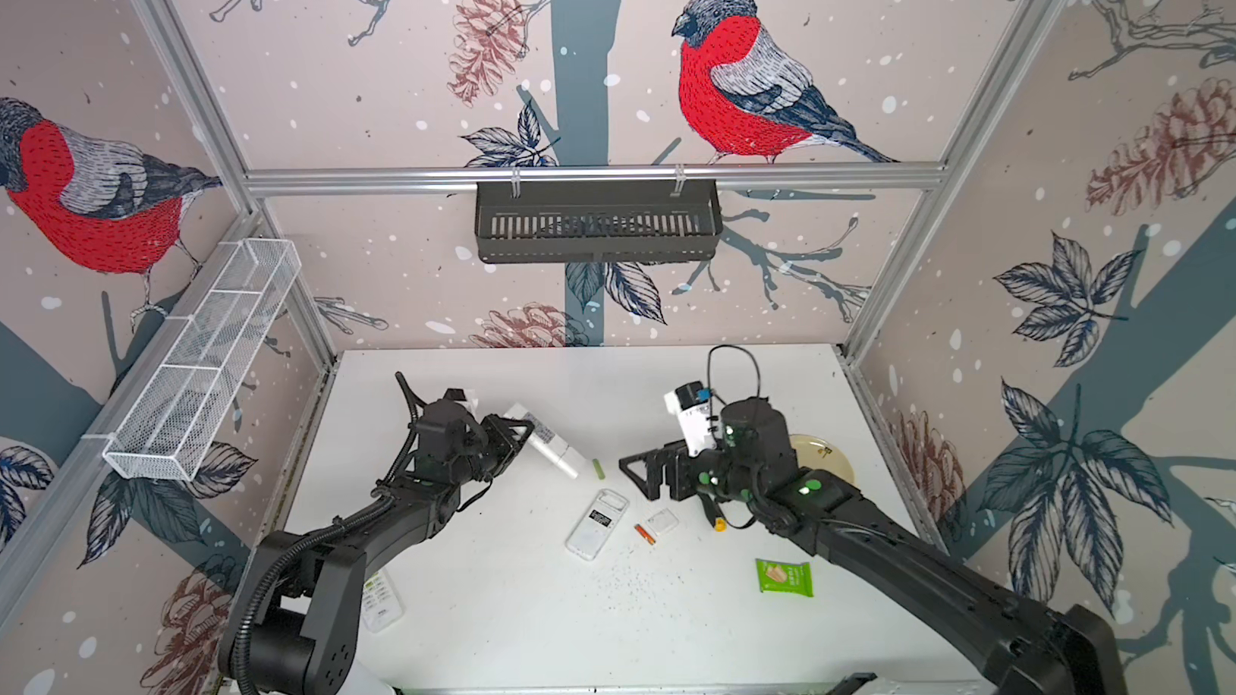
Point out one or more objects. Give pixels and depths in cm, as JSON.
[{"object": "white battery cover", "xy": [663, 520], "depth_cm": 98.1}, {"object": "green snack packet", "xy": [773, 577], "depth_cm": 88.9}]
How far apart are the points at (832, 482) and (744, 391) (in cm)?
58.4
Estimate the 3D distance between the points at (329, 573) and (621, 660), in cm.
52.1
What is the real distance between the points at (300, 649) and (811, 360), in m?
1.110
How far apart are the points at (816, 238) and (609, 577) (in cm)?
74.5
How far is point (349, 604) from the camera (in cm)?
47.2
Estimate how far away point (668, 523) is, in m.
0.966
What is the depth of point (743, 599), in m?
0.883
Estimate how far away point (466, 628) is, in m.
0.849
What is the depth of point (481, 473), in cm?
79.3
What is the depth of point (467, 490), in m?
0.780
